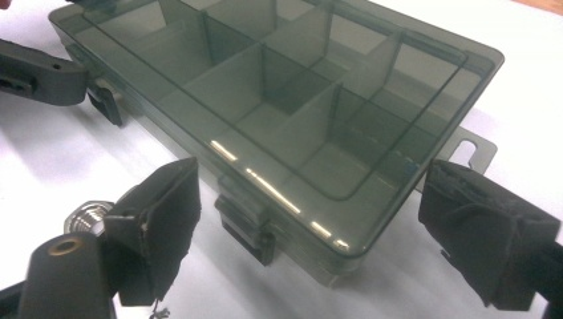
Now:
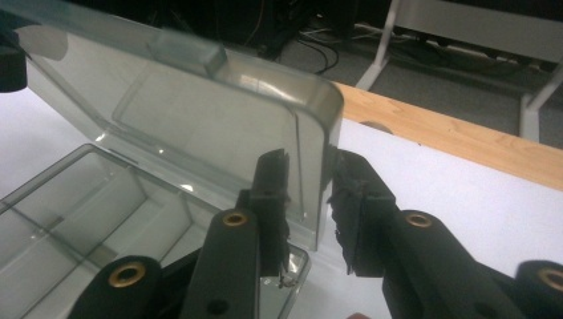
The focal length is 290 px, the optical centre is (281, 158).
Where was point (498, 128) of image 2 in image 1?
out of view
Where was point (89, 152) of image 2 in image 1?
out of view
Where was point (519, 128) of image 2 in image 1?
out of view
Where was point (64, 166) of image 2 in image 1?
out of view
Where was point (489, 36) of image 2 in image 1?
out of view
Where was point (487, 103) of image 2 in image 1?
out of view
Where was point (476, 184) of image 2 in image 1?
out of view
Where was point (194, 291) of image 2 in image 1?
on the gripper
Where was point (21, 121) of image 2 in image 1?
out of view
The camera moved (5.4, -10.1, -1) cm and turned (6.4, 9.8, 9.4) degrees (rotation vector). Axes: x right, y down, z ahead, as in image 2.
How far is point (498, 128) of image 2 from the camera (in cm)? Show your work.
Match in image 1: out of view, so can't triangulate
Estimated depth ≈ 130.5 cm
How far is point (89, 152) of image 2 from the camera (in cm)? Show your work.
Match in image 1: out of view, so can't triangulate
Estimated depth ≈ 22.5 cm
